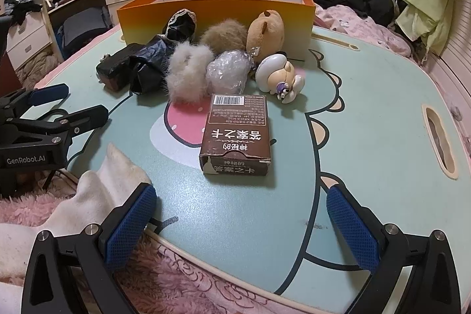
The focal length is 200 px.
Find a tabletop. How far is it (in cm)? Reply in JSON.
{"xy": [373, 111], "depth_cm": 16.1}
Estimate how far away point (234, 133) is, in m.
0.117
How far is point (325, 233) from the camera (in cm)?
9.4
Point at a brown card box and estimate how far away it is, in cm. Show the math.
Position in the image: (237, 134)
Opposite edges: (203, 134), (269, 135)
Span in pixels = √((269 - 203)² + (135 - 134)²) = 66 px
Real span ≈ 3.8 cm
Depth = focal length · real span / span in pixels = 200 · 3.8 / 66 = 11.5 cm
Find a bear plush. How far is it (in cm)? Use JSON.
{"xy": [264, 33], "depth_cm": 14.7}
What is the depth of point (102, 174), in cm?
11.2
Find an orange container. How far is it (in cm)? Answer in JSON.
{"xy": [215, 5], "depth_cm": 17.9}
